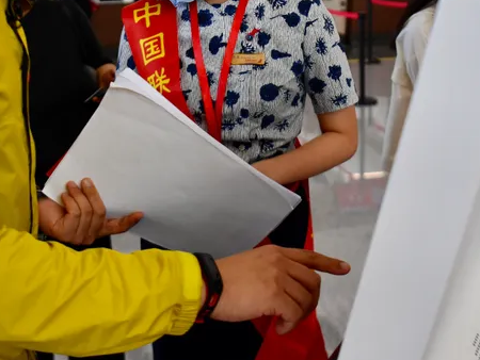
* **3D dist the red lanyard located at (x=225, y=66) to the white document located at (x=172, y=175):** 9.5 inches
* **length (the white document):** 10.2 inches
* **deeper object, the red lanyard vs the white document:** The red lanyard
